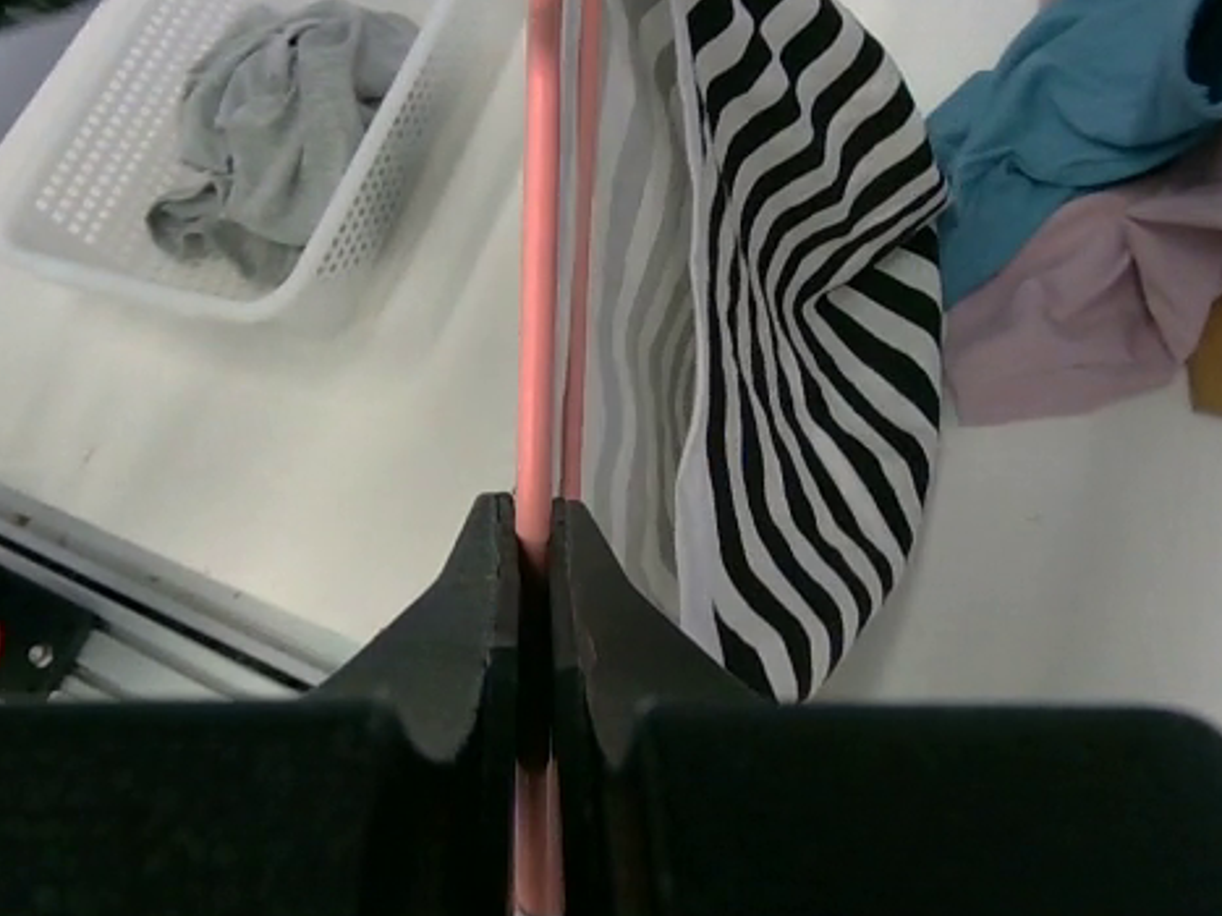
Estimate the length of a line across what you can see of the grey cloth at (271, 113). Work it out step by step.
Physical span ≈ 20.4 cm
Edge pixels: (198, 257), (330, 1)
Span in pixels = sqrt((330 - 198)^2 + (257 - 1)^2) = 288 px
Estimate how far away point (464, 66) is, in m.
0.75
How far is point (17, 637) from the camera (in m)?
0.64
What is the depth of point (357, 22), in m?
0.68
